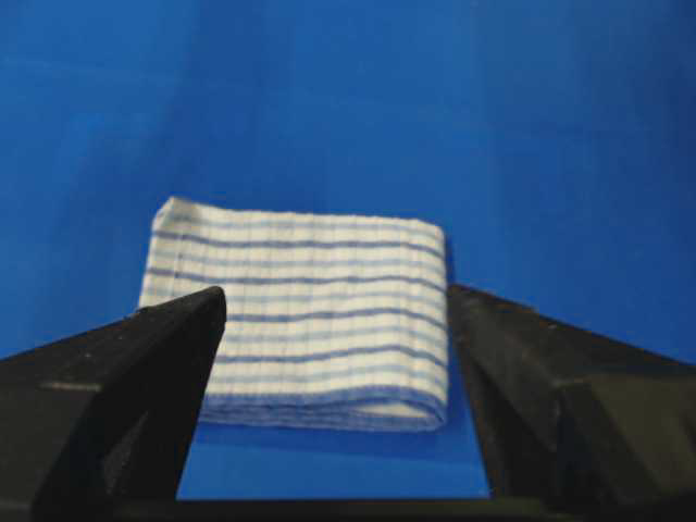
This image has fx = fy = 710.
The actual distance between pixel [156, 182] and pixel [147, 286] is close to 3.7 inches.
Pixel [631, 330] and pixel [97, 221] sit about 13.3 inches from each other.
The depth of pixel [273, 170] is 19.0 inches.
The range from the camera to pixel [282, 419] is 14.8 inches.
The z-distance from the camera to pixel [156, 182] is 18.5 inches.
Checking pixel [147, 286] against pixel [319, 112], the farther from the camera turns out to be pixel [319, 112].
Along the camera's viewing axis, pixel [97, 221] is 17.7 inches out.
